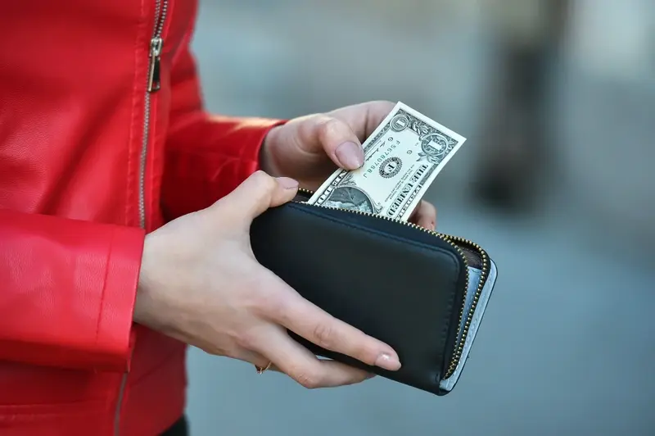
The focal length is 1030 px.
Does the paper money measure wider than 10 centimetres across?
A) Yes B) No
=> B
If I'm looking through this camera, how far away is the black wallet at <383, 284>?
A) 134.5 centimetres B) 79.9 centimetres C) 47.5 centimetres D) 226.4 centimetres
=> B
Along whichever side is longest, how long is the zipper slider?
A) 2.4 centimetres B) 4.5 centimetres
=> B
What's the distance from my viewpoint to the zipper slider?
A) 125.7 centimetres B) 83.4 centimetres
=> B
